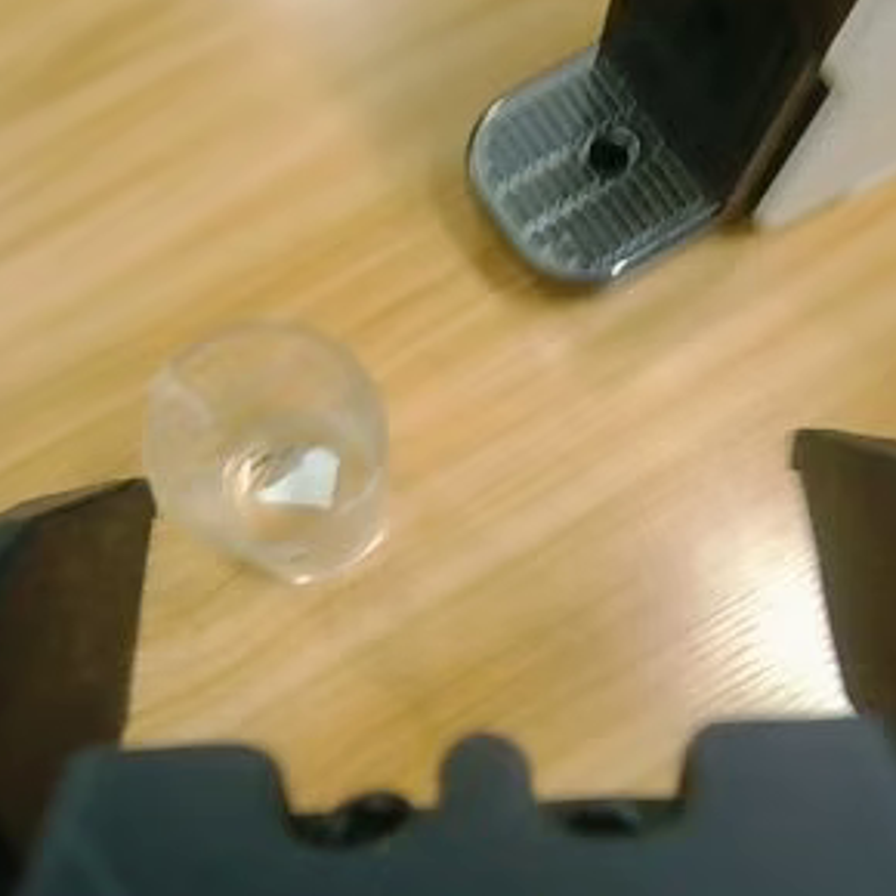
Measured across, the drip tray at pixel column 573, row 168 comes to 7.3 cm.
